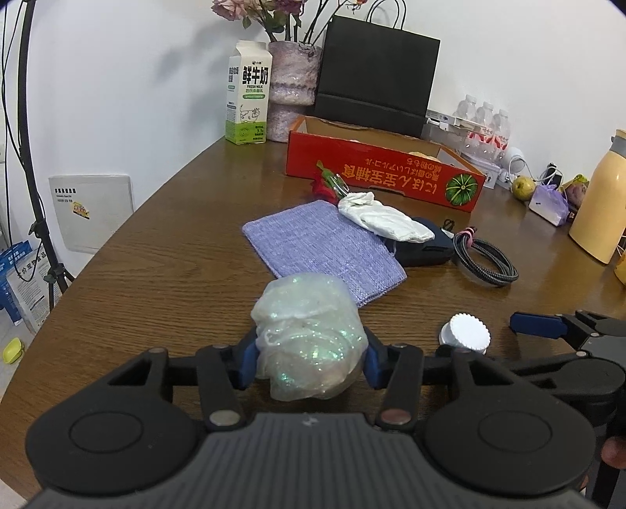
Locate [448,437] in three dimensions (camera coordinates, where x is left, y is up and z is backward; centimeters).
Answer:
(-2.9, -3.8, -4.9)

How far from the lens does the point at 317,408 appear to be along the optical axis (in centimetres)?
14.2

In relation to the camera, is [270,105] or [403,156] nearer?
[403,156]

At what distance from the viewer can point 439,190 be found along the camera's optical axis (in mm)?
425

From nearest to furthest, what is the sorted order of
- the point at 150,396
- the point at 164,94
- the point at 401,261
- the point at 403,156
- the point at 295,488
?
the point at 295,488 → the point at 150,396 → the point at 401,261 → the point at 403,156 → the point at 164,94

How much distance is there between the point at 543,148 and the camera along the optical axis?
682 mm

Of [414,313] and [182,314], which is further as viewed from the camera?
[414,313]

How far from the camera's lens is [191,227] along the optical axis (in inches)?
11.01

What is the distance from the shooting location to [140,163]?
2.460ft

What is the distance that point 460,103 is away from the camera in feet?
2.12

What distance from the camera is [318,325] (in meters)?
0.12

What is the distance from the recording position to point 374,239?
0.25m

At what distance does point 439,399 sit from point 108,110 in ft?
3.30

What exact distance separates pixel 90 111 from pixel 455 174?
3.306ft

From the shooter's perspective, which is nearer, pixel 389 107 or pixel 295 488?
pixel 295 488

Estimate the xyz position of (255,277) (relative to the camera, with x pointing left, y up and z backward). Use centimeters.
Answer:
(4.4, -1.3, -23.0)

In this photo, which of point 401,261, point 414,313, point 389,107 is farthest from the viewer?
point 389,107

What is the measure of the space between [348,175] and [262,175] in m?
0.13

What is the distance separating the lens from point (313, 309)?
0.12 metres

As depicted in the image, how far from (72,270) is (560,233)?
1722 mm

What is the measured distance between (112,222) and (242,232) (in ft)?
2.79

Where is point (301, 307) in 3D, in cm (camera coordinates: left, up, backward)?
(0.4, -2.0, -12.5)

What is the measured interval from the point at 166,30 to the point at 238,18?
1.109 feet
